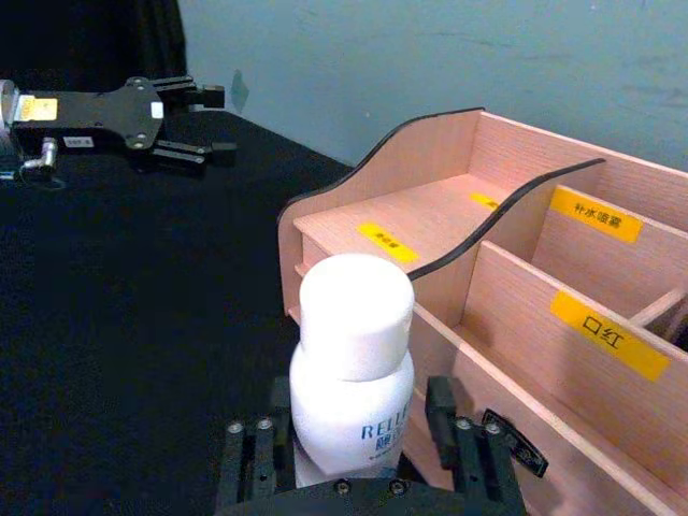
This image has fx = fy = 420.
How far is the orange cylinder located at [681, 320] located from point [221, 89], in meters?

No orange cylinder in view, so I can't say.

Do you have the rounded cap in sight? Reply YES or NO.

YES.

